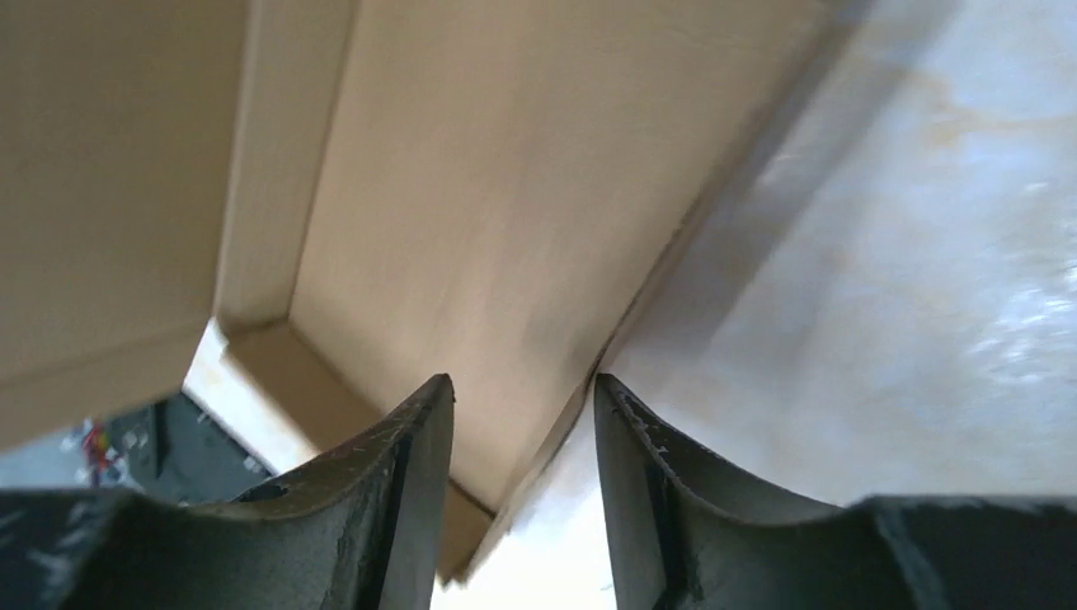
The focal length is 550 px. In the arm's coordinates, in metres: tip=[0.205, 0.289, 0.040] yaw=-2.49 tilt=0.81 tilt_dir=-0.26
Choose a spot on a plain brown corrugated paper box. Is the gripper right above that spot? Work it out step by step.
Plain brown corrugated paper box: pixel (503, 136)
Spot straight below the gripper: (569, 358)
Error right in the image ≈ -0.022 m
Error up in the image ≈ 0.066 m
Image right, in the arm's axes = (cos(yaw), sin(yaw)) = (cos(-2.49), sin(-2.49)) = (-0.795, -0.606)
Image up, in the arm's axes = (-sin(yaw), cos(yaw)) = (0.606, -0.795)
Move = error right × image right + error up × image up = -0.022 × (-0.795, -0.606) + 0.066 × (0.606, -0.795) = (0.057, -0.039) m
New position = tip + move = (0.205, 0.289) + (0.057, -0.039) = (0.262, 0.250) m
Length of the move = √(0.057² + (-0.039)²) = 0.069 m
Lined up (within 0.02 m)? 0.069 ≥ 0.02, so no
